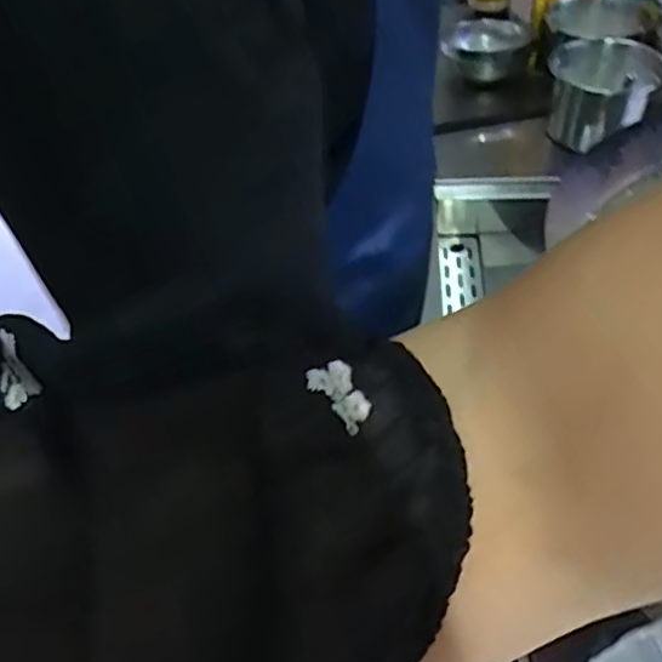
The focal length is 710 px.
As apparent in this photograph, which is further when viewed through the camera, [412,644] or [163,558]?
[412,644]

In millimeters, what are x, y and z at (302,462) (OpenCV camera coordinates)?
(-5, 23, 125)

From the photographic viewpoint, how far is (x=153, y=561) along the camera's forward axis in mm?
116

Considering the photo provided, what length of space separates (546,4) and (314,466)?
3.757ft

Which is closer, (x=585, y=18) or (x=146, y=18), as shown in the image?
(x=146, y=18)

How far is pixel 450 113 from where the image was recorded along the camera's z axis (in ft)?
3.891

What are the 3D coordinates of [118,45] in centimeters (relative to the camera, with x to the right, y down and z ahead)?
(-9.1, -12.2, 29.9)

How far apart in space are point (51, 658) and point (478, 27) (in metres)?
1.152

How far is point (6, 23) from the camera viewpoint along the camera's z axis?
22.5 cm

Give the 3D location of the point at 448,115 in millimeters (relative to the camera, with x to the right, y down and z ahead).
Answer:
(197, -362, 1191)

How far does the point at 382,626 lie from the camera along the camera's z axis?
0.133m

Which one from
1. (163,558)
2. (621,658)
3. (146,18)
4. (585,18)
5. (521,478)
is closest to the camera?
(163,558)

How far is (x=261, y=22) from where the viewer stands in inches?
12.16

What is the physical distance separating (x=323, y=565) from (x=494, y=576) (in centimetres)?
4.1

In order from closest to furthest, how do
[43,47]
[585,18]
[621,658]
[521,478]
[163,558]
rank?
[163,558] < [521,478] < [43,47] < [621,658] < [585,18]

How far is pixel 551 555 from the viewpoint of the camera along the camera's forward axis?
5.68 inches

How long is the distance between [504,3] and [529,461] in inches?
45.75

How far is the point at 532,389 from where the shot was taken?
0.465 feet

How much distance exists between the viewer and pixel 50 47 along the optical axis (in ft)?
0.857

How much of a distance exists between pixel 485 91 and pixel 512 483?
3.610 feet

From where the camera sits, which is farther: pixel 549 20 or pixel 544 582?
pixel 549 20

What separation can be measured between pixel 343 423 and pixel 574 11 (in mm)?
1132

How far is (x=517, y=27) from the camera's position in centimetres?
108.3
